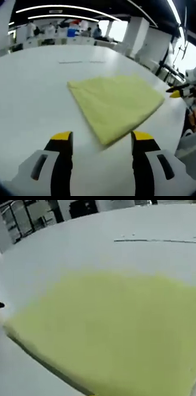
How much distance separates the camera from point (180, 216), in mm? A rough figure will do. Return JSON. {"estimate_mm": 606}
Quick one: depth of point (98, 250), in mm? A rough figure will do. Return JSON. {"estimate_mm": 532}
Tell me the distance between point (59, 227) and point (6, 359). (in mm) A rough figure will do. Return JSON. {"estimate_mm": 1166}
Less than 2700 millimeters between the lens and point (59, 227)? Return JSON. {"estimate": true}
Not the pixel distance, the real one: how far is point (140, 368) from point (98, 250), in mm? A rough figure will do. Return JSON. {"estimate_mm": 415}
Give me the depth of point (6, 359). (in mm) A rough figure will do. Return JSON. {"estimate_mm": 287}
